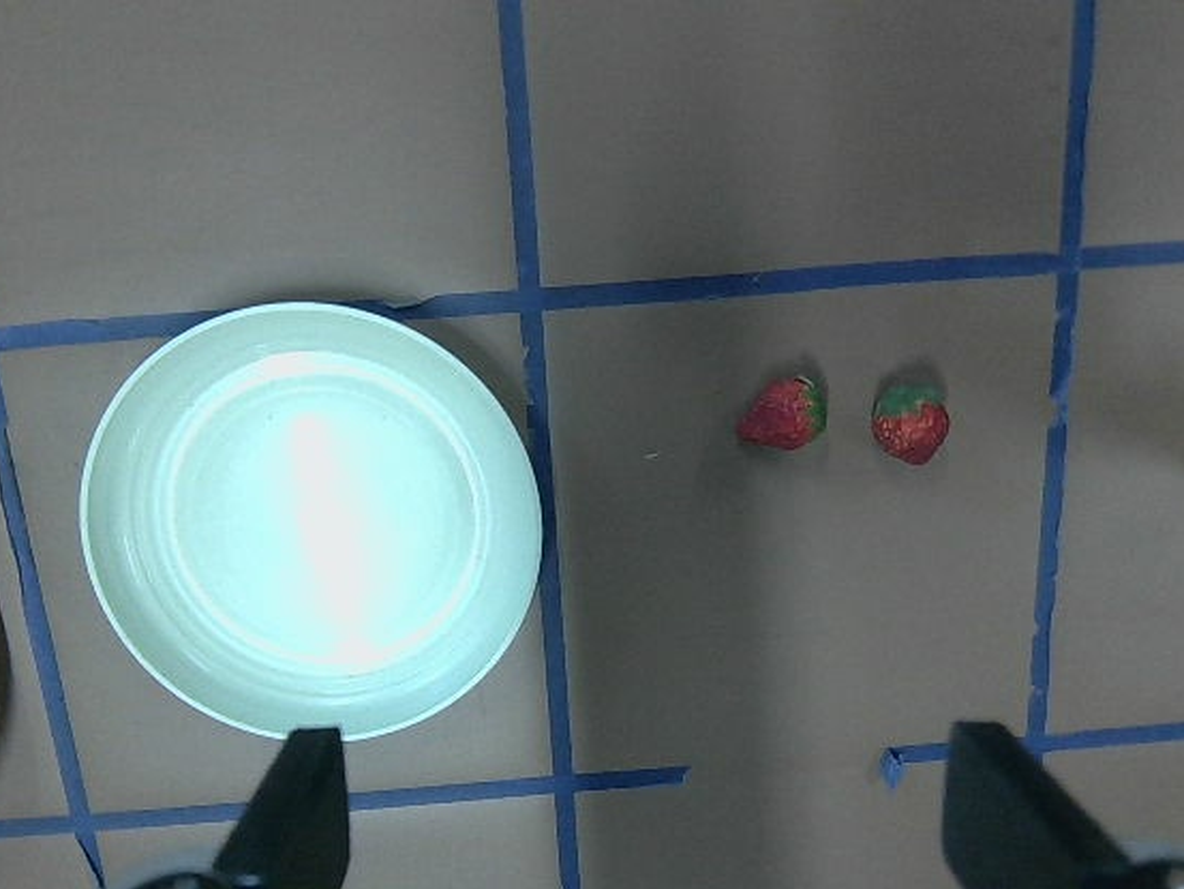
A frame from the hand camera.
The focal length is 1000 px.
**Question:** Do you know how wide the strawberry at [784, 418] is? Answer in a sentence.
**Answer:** For the strawberry at [784, 418], the width is 3.2 cm.

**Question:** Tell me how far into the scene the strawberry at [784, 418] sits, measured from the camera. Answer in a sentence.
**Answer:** From the viewpoint of this photo, the strawberry at [784, 418] is 42.7 cm away.

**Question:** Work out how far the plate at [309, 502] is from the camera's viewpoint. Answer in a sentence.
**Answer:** The camera is separated from the plate at [309, 502] by 44.7 cm.

